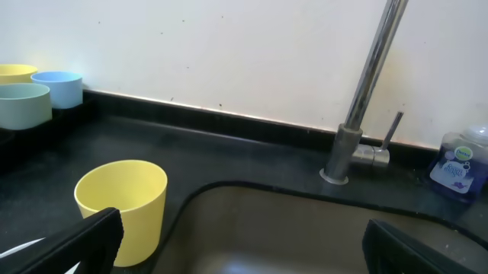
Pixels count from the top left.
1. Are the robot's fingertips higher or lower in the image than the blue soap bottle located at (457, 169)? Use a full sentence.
In the image, the robot's fingertips appear lower than the blue soap bottle located at (457, 169).
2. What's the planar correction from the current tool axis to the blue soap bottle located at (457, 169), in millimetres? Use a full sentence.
To line the gripper up with the blue soap bottle located at (457, 169) in its own frame, it should move 330 mm to the right and 148 mm down.
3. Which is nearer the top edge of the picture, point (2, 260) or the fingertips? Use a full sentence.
The fingertips are nearer the top of the picture than point (2, 260).
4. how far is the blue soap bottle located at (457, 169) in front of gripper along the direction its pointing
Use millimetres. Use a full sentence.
For the fingertips to be even with the blue soap bottle located at (457, 169), the arm must advance 255 mm.
